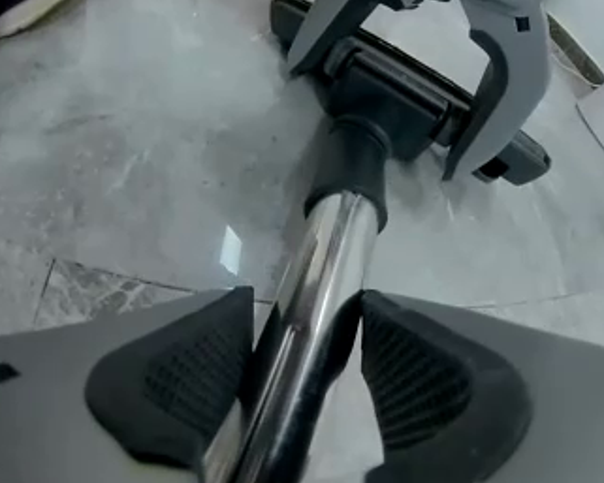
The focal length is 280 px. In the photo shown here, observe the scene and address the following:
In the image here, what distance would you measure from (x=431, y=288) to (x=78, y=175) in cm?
22.1

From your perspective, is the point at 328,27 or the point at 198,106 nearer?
the point at 328,27

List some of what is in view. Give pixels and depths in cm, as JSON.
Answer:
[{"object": "wand", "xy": [315, 324], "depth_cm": 11.3}]

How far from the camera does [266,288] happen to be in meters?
0.15

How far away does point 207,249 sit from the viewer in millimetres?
145

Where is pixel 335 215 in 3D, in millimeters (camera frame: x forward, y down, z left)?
(127, -11, -15)

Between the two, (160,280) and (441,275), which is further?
(441,275)

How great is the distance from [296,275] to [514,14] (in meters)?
0.15

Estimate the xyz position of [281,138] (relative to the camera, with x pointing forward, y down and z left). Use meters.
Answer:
(0.180, -0.068, 0.014)

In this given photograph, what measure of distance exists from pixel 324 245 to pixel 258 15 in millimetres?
240

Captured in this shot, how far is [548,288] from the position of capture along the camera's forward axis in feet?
0.75

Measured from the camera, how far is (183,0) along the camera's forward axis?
0.619 ft

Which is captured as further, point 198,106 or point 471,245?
point 471,245

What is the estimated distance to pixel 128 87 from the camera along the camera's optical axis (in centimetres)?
15.1

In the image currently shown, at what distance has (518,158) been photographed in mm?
160

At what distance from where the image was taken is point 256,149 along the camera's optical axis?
17.1cm

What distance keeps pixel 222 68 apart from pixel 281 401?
20.6 cm

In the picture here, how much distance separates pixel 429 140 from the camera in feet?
0.52
